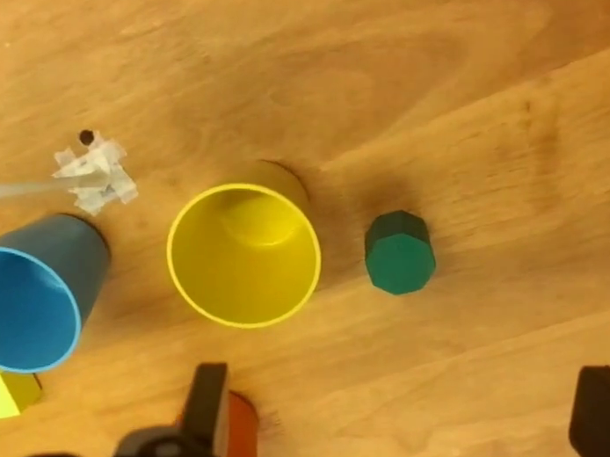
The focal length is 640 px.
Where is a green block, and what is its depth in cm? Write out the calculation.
Position in the image: (400, 264)
Endpoints: (389, 213), (407, 292)
Size in pixels = √((407 − 389)² + (292 − 213)²) = 81 px
Physical size ≈ 4.8 cm
Distance = focal length × physical size ÷ size in pixels = 640 × 4.8 ÷ 81 = 37.9 cm
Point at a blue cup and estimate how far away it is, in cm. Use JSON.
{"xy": [26, 293], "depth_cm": 41.5}
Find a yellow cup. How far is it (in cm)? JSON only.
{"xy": [245, 257], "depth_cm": 39.0}
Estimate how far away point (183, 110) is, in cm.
37.3
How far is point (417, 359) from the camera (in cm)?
43.4
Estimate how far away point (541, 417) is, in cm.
44.5
